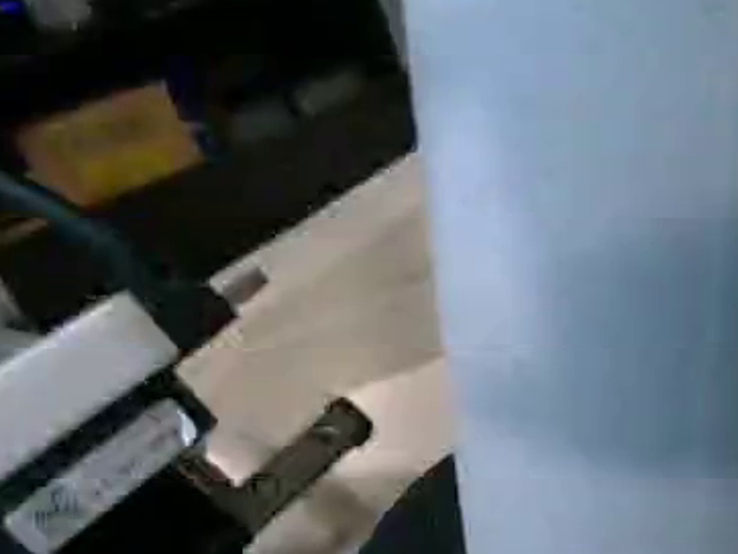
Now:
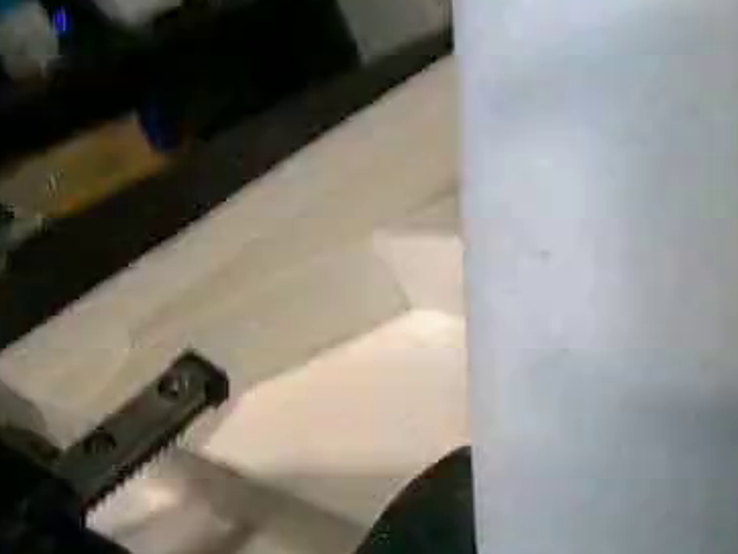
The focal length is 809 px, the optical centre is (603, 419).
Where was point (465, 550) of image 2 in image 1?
on the gripper
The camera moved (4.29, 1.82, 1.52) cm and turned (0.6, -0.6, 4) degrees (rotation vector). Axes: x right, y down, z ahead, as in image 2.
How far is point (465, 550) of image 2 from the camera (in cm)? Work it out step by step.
Same point in image 1: it moves with the camera, so can't triangulate
Depth ≈ 7.8 cm
